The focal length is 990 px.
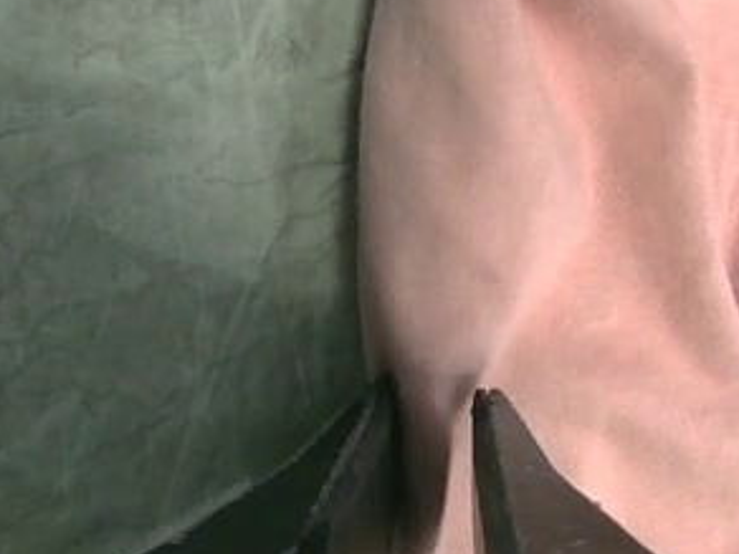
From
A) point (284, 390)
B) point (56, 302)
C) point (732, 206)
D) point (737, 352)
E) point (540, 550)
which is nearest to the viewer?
point (540, 550)

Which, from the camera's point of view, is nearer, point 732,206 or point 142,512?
point 142,512

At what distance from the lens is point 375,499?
0.12m

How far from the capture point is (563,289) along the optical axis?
0.505ft

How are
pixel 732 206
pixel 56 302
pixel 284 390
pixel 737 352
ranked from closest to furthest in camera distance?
pixel 56 302
pixel 284 390
pixel 737 352
pixel 732 206

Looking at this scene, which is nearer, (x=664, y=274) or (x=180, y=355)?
(x=180, y=355)

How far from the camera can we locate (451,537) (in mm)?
161

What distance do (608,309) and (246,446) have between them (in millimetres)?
62

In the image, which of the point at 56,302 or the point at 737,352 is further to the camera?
the point at 737,352

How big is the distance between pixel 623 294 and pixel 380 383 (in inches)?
1.76

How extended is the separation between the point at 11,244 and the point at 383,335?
0.178 ft

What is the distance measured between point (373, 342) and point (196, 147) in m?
0.04

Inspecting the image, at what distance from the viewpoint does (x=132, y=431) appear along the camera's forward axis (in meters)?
0.13

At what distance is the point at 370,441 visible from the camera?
0.12 meters

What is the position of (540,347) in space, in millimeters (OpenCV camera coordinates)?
(28, 11, 158)

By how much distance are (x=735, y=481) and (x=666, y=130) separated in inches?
3.07

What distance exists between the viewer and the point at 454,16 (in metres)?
0.13

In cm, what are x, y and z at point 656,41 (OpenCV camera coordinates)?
(4.0, -3.3, 13.6)

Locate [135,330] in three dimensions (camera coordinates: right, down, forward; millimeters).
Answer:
(-28, 7, 124)

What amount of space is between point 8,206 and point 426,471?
74 mm

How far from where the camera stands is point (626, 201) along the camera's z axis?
0.499 feet

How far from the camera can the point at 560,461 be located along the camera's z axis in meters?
0.17

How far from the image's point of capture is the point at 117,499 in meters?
0.13
